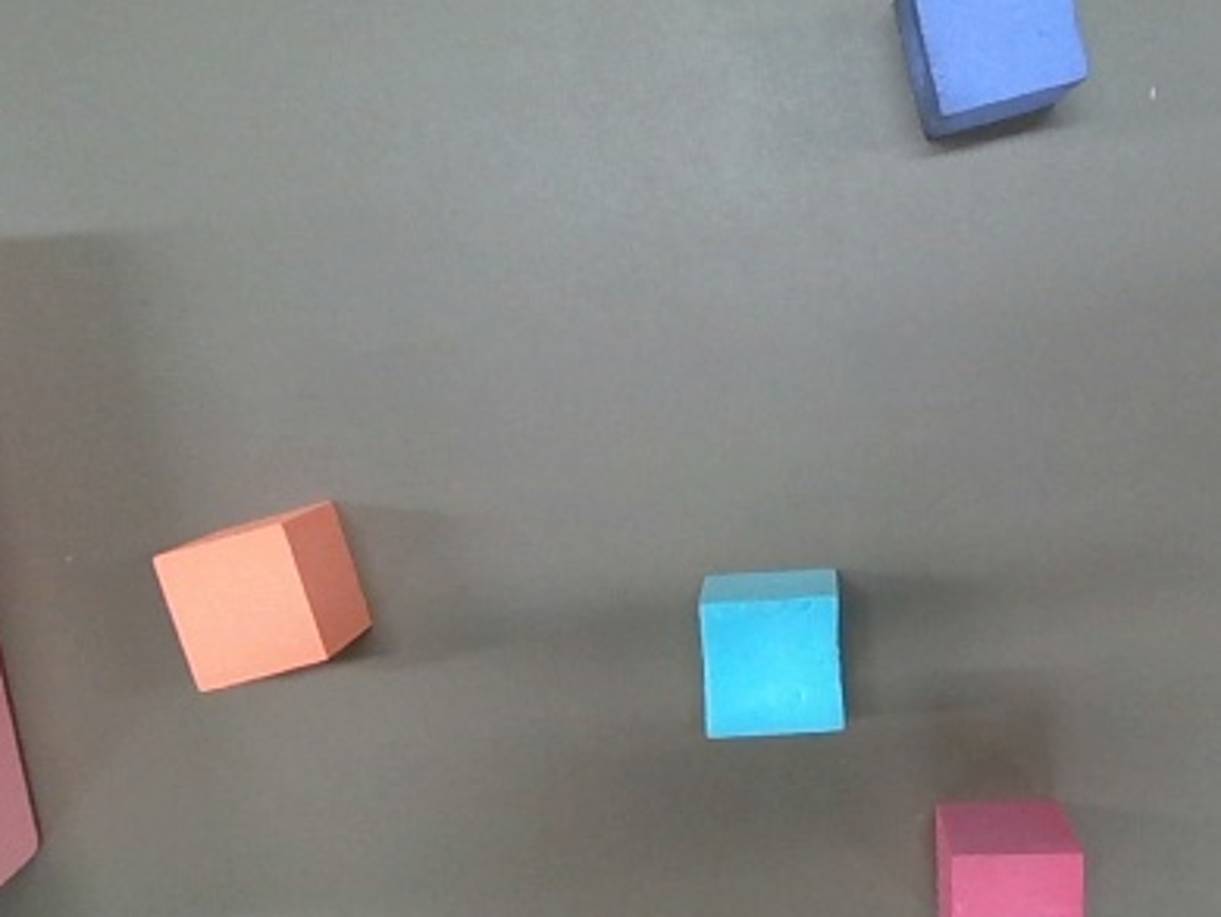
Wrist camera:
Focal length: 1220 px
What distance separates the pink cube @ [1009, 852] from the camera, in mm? 528
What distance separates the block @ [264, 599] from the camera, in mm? 513
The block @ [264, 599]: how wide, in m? 0.079
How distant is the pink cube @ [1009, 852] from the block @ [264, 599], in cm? 33.8
